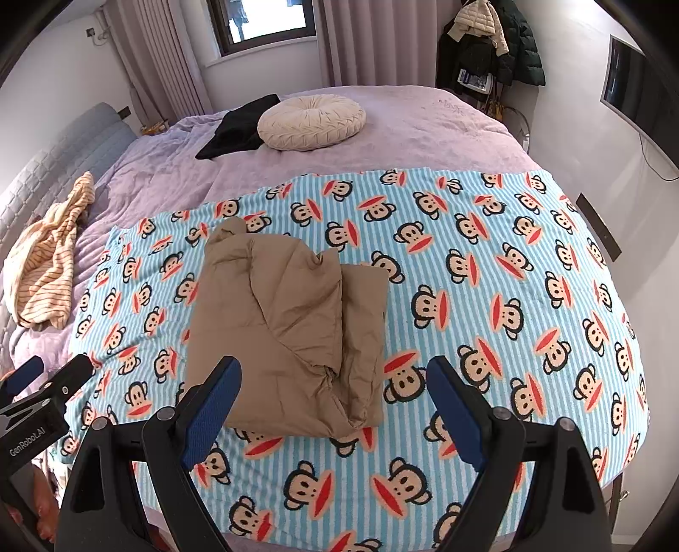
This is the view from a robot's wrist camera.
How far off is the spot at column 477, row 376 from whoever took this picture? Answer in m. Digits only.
0.344

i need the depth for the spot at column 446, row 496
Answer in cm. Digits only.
24.4

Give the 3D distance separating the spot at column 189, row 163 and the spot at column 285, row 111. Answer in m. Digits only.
0.445

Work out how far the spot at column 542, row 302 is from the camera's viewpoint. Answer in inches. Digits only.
14.8

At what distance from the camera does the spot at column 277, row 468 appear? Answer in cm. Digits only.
30.5

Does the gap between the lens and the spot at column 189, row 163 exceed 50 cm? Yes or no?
Yes.

